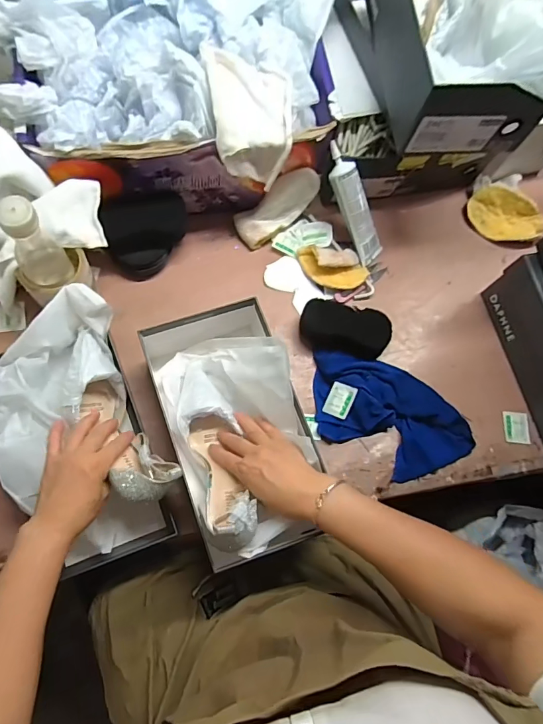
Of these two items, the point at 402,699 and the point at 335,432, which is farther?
the point at 335,432

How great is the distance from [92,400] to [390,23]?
1.972 ft

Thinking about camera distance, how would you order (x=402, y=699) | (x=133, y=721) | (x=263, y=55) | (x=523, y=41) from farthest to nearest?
(x=263, y=55)
(x=523, y=41)
(x=133, y=721)
(x=402, y=699)

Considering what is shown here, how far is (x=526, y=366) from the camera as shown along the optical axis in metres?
0.634

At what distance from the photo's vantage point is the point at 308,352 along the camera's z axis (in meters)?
0.626

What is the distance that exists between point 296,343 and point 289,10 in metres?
0.444

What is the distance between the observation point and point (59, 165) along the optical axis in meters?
0.536

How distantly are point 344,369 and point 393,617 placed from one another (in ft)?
1.034

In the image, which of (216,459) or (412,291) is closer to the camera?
(216,459)

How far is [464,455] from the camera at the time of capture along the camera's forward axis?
1.964ft

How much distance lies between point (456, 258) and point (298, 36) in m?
0.385

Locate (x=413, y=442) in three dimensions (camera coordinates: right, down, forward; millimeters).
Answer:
(189, 115, 590)

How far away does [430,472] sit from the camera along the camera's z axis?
583 millimetres

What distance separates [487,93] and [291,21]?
0.278 metres

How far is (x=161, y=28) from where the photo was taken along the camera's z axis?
59.5cm

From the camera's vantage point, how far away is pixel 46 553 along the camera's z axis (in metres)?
0.366

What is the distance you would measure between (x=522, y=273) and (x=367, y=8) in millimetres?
416

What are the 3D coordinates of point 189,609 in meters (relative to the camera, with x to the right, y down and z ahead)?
(-0.103, 0.310, 0.483)

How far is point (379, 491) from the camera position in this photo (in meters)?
0.569

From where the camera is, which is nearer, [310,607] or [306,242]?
[310,607]

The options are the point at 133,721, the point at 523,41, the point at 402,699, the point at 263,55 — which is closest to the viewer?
the point at 402,699

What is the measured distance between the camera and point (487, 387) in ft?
2.135

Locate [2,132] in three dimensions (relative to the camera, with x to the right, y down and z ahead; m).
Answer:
(-0.311, -0.259, 0.480)
